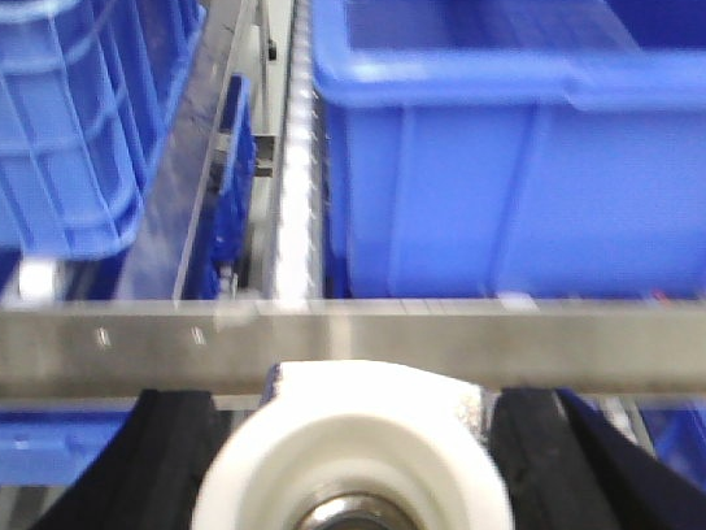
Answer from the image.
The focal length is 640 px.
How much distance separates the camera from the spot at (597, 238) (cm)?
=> approximately 38.5cm
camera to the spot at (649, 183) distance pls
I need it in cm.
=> approximately 35.5cm
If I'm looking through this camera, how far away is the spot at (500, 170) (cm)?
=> approximately 33.3cm
